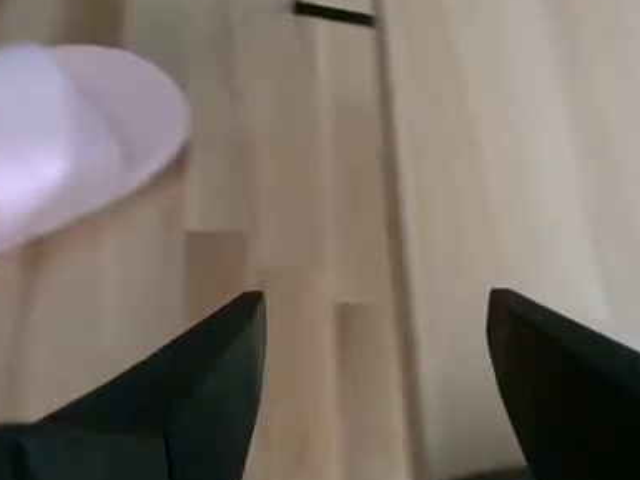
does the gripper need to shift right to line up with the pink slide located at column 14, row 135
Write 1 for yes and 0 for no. 0
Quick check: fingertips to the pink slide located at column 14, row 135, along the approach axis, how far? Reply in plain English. Moving straight along its axis, the tool tip reaches the level of the pink slide located at column 14, row 135 after 15.3 cm.
